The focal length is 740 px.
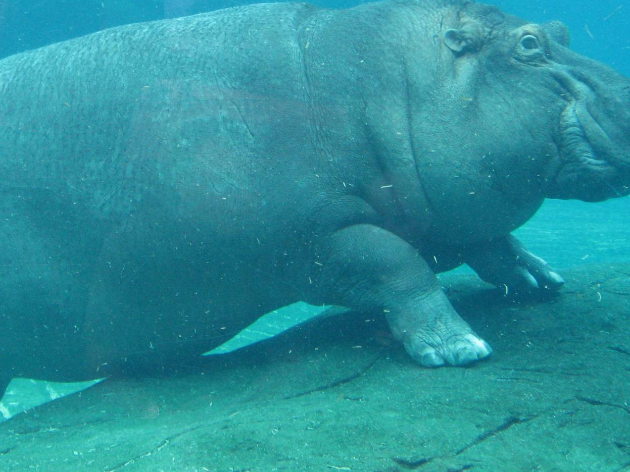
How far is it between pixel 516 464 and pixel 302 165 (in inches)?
54.2

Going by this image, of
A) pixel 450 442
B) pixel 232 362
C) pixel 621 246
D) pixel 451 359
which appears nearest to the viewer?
pixel 450 442

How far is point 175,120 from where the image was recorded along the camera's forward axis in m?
3.09

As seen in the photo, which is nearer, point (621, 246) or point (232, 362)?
point (232, 362)

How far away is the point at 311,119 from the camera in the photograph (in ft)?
10.0

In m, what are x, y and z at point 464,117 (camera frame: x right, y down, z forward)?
(0.61, -0.49, 3.06)

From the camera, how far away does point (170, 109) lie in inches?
122

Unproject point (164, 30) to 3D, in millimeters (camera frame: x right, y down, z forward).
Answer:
(-679, -928, 3286)

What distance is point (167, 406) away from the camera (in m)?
3.13

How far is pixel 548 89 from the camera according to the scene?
9.97 feet

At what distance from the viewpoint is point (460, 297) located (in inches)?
145

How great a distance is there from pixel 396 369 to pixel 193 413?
82 centimetres

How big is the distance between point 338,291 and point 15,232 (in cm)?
148

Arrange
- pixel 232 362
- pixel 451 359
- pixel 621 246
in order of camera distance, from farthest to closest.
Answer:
pixel 621 246 → pixel 232 362 → pixel 451 359

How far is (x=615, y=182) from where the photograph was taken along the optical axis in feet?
10.1

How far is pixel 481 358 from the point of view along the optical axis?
9.68 ft

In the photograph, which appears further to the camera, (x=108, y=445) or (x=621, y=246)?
(x=621, y=246)

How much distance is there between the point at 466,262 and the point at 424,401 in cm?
111

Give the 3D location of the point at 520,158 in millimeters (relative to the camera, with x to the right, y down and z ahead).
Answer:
(842, -319, 3074)

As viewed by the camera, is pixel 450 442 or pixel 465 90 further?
pixel 465 90

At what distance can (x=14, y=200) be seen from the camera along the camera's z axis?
10.8 ft

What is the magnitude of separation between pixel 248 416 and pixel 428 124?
136 cm

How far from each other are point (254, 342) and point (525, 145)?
1.66m
